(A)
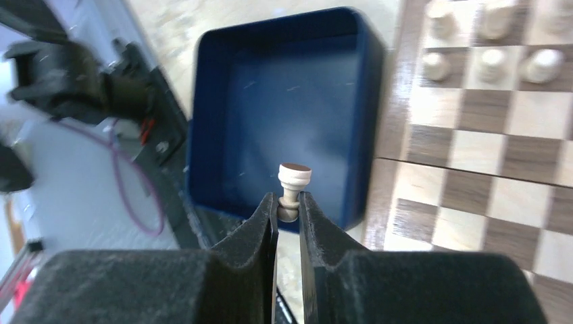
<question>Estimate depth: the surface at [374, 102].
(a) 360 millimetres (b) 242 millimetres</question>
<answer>b</answer>
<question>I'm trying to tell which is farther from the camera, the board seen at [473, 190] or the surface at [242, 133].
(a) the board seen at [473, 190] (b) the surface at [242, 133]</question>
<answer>b</answer>
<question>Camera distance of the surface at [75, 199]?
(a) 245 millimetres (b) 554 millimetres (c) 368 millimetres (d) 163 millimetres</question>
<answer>b</answer>
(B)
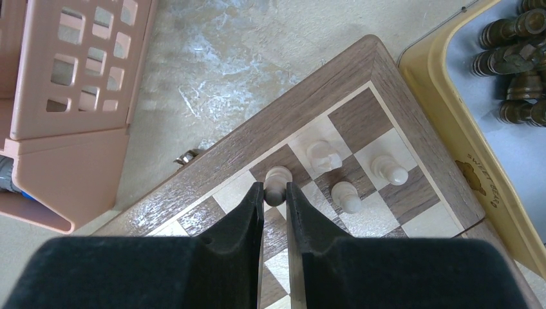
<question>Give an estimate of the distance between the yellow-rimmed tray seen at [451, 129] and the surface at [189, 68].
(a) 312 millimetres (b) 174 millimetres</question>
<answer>b</answer>
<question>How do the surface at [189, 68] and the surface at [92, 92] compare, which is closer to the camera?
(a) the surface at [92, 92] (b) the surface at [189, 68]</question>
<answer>a</answer>
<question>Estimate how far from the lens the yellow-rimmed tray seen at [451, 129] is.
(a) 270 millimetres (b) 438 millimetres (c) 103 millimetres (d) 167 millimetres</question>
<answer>d</answer>
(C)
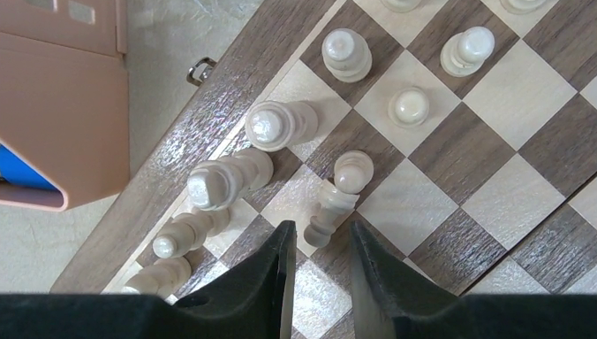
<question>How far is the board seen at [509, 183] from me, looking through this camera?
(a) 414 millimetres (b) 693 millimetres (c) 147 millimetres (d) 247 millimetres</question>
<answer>c</answer>
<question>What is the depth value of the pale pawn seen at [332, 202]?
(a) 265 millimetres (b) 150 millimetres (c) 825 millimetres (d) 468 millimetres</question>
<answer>b</answer>
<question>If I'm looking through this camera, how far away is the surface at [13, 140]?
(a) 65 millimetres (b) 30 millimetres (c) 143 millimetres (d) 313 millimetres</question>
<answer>c</answer>
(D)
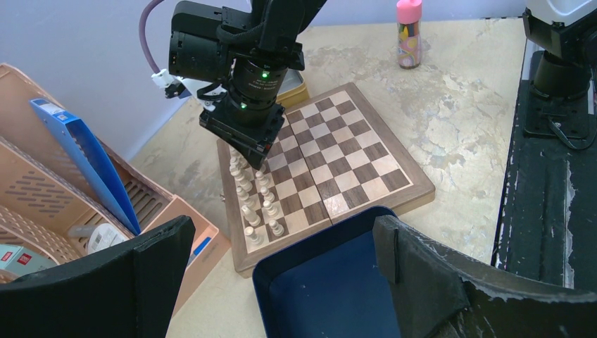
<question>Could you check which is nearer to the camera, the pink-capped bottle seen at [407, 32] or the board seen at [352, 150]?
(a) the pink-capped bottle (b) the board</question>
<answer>b</answer>
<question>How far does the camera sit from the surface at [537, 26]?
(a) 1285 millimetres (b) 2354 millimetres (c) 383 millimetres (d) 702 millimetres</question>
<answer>c</answer>
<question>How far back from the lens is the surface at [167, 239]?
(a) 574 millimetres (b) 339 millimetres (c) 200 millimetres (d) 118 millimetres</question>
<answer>d</answer>
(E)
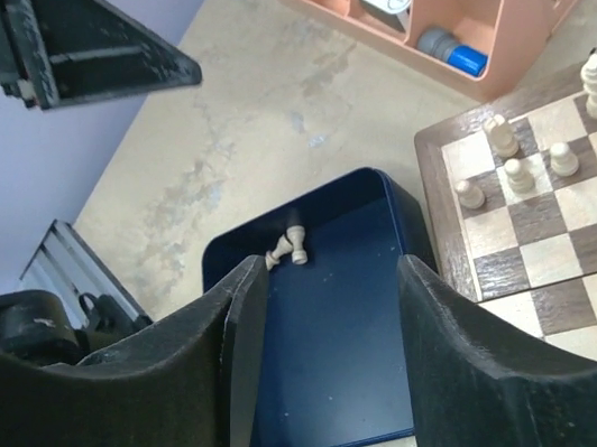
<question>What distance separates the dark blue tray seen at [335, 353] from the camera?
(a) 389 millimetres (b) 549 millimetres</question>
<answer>a</answer>
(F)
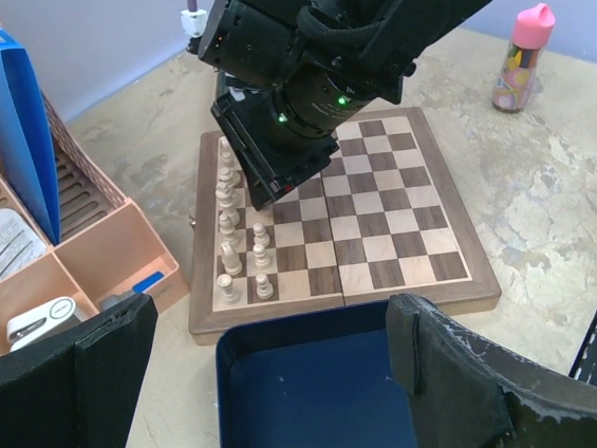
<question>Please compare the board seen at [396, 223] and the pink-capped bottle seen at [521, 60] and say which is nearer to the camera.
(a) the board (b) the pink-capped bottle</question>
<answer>a</answer>
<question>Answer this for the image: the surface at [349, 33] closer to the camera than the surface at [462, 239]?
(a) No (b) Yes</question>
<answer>b</answer>
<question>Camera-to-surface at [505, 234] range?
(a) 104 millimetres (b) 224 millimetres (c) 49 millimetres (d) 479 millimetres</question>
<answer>d</answer>
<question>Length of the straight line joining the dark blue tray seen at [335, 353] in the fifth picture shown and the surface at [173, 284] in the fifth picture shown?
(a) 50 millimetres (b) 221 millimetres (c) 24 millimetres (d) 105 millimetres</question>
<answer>b</answer>
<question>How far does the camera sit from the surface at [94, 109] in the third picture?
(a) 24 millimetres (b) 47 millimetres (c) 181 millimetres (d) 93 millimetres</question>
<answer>c</answer>
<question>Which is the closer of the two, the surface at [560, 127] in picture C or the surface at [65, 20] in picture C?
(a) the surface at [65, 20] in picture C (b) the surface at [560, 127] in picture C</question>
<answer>b</answer>
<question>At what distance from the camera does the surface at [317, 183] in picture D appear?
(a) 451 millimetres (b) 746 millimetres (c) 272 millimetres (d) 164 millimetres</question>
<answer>a</answer>
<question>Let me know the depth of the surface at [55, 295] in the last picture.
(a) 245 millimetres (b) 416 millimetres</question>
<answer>b</answer>
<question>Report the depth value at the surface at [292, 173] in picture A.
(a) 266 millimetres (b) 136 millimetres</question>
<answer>b</answer>
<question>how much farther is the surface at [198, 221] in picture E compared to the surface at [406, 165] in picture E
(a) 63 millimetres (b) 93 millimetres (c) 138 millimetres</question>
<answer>c</answer>
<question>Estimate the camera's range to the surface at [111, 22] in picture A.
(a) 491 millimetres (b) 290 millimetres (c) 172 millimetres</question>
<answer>a</answer>
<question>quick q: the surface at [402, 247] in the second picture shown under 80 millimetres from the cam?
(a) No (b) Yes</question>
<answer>b</answer>
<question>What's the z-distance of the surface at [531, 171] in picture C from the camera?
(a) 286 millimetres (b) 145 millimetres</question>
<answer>b</answer>
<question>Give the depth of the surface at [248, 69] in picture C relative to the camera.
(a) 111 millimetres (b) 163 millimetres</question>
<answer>b</answer>
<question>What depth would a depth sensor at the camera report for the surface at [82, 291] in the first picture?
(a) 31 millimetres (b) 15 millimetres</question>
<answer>a</answer>
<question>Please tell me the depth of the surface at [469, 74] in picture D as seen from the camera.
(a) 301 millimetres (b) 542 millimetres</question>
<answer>b</answer>
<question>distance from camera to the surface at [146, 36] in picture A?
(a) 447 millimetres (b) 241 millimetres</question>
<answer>a</answer>
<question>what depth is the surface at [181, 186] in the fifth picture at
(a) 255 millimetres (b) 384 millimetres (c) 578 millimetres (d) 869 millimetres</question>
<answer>c</answer>
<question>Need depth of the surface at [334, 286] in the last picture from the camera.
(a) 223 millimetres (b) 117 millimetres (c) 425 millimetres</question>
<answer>c</answer>
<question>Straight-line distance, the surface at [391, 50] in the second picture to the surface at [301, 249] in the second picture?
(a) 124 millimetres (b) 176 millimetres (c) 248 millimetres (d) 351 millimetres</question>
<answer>b</answer>
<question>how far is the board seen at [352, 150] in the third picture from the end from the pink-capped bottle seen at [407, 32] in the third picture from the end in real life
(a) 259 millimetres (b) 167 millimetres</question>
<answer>a</answer>
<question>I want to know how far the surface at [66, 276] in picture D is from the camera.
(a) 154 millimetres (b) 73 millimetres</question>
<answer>b</answer>
